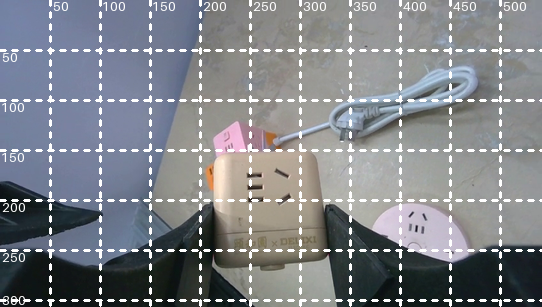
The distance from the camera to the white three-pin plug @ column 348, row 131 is 365 mm.
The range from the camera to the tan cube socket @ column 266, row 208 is 133 mm.
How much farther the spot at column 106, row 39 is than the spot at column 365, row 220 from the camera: 188 mm.
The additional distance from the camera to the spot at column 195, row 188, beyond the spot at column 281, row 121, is 124 mm.
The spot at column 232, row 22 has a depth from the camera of 585 mm.
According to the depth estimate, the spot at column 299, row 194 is 136 mm from the camera.
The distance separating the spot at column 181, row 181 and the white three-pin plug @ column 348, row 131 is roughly 423 mm.
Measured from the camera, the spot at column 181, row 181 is 635 mm away.
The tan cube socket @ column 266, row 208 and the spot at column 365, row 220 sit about 274 mm from each other.
